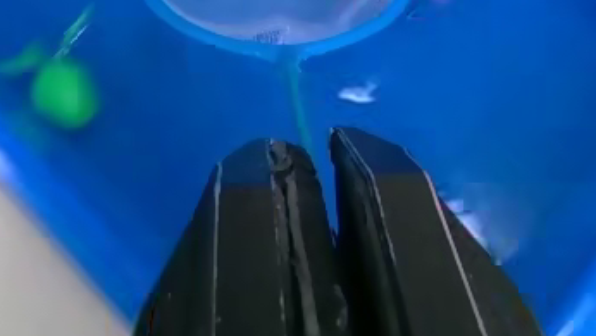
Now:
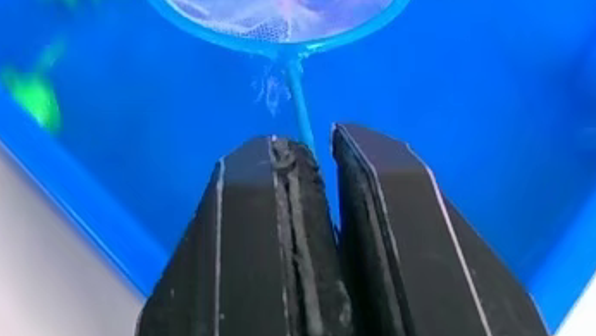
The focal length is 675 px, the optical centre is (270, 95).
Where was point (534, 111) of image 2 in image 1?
[562, 30]
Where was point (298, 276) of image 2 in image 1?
on the gripper
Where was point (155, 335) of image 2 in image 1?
on the gripper
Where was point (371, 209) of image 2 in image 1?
on the gripper
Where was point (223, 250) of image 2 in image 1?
on the gripper
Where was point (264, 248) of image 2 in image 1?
on the gripper
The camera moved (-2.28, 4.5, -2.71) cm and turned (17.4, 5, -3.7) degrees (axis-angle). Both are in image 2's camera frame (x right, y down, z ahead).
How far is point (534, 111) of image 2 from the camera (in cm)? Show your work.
In image 1: (562, 30)
Lens distortion: small
With the camera's turn undone = (562, 30) rotated by (-17.4, -5, 3.7) degrees = (496, 253)
Shift in y = 253 - 111 = 142 px
Pixels from centre = 253 - 95 = 158 px
Depth = (focal length × move down - pixels from centre × move ahead) / shift = (675 × 4.5 - 158 × (-2.71)) / 142 = (3037.5 - (-428.18)) / 142 = 3465.68 / 142 = 24.4 cm
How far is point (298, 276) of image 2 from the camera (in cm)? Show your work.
In image 1: it moves with the camera, so can't triangulate
Depth by eye ≈ 6.4 cm
